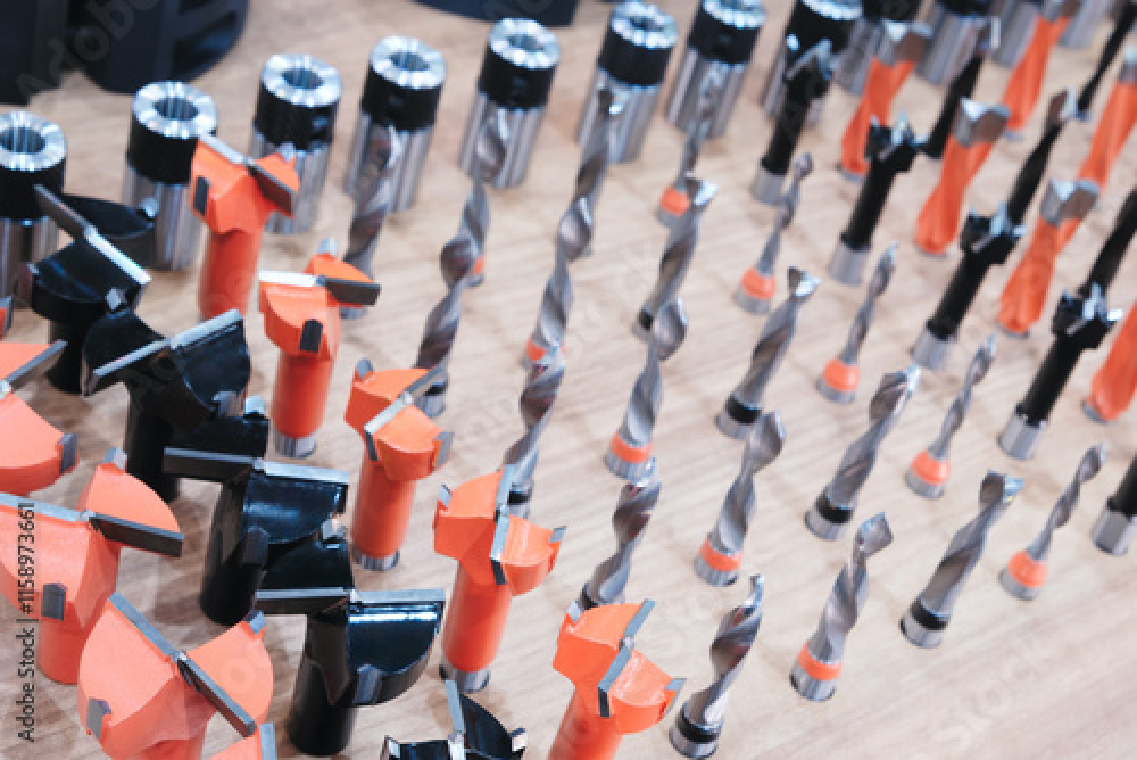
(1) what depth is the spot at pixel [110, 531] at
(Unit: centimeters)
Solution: It's roughly 52 centimeters from the lens.
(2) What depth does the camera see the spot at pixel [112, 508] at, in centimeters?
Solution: Maybe 53 centimeters.
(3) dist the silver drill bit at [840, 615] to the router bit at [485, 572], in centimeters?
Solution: About 9 centimeters.
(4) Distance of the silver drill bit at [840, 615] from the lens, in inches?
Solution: The camera is 23 inches from the silver drill bit at [840, 615].
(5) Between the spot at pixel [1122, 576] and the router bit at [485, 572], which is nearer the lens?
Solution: The router bit at [485, 572], it seems.
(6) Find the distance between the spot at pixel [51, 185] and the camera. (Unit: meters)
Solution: That's 0.60 meters.
